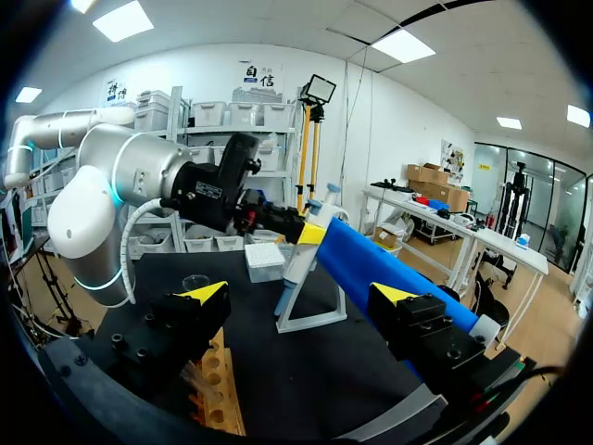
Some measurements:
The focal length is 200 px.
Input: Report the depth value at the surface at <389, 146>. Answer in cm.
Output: 272.0cm.
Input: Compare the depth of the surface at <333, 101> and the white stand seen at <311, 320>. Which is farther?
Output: The surface at <333, 101>.
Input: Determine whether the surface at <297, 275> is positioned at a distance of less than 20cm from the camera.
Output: Nope.
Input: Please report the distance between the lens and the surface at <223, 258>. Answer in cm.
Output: 65.1cm.
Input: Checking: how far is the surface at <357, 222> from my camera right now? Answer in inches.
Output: 115.4in.
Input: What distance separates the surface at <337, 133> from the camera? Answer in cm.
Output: 240.3cm.
